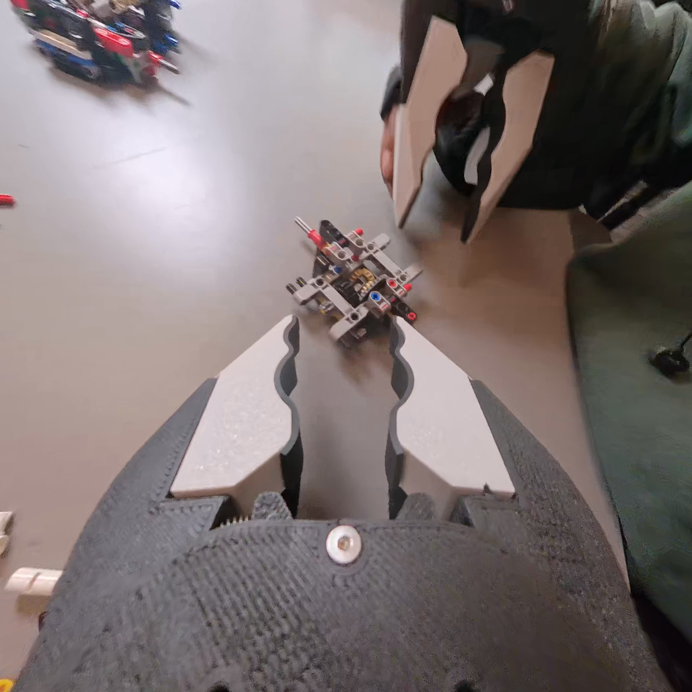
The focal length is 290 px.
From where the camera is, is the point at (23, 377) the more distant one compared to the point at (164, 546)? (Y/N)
Y.
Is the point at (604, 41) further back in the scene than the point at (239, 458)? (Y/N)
Y.
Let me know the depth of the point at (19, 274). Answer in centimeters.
16.1 centimetres.
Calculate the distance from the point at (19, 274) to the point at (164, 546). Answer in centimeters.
19.8 centimetres.
